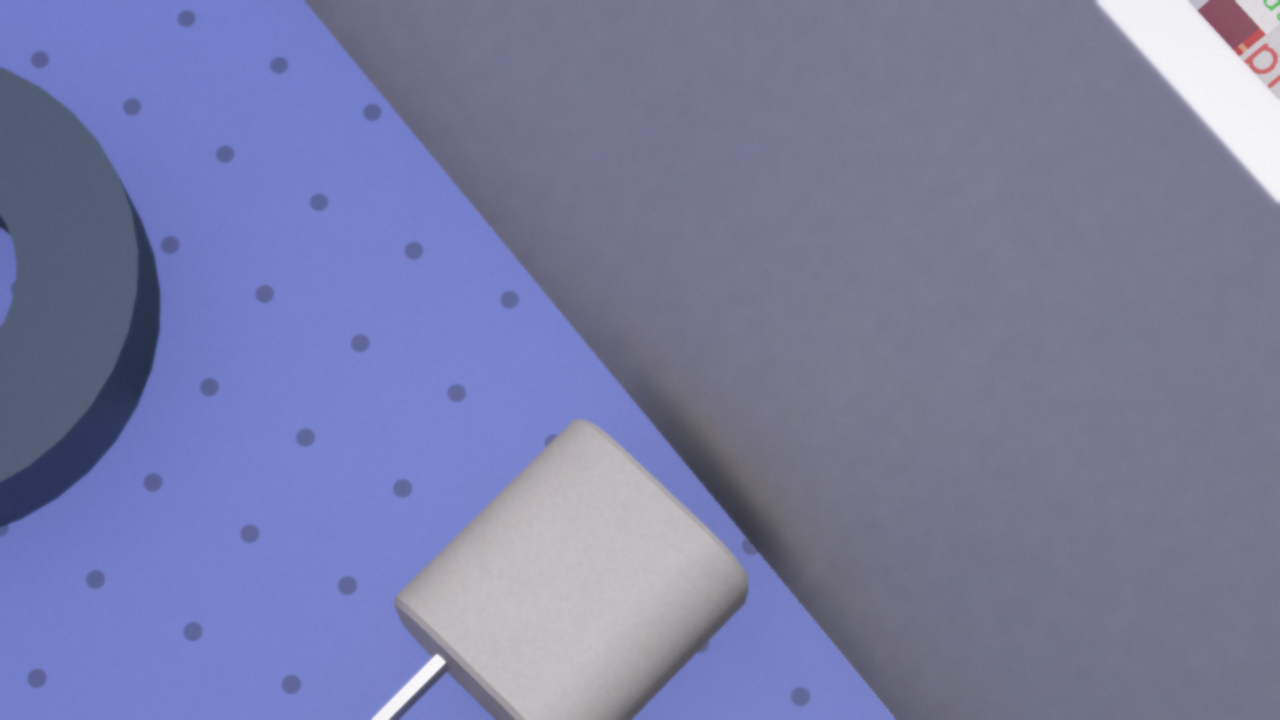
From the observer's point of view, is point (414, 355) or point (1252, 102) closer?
point (1252, 102)

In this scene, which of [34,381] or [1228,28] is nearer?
[1228,28]

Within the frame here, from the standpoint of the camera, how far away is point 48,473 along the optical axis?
373 millimetres

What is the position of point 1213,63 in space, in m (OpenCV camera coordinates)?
(0.034, -0.018, 0.166)

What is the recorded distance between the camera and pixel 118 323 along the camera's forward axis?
371 mm

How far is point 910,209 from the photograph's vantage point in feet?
0.737

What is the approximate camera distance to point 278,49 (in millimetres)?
402

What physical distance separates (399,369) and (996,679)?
113mm

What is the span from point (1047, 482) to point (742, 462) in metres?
0.111

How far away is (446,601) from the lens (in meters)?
0.354

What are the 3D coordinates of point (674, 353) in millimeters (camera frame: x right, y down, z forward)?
(4, -1, 342)

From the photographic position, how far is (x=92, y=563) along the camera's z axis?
38.1cm

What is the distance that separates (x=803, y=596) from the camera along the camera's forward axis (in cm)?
37.5

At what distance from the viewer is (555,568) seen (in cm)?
35.5

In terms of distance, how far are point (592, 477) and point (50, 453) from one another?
0.072 meters

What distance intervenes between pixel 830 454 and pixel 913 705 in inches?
2.54

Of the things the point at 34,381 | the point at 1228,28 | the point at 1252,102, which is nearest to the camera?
the point at 1252,102

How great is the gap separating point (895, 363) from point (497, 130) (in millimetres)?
100

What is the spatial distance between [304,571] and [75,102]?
3.00 inches

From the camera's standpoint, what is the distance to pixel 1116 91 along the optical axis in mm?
173

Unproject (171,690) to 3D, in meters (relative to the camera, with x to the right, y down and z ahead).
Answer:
(-0.063, 0.044, 0.377)

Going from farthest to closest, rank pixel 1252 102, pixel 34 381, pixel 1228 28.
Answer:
1. pixel 34 381
2. pixel 1228 28
3. pixel 1252 102
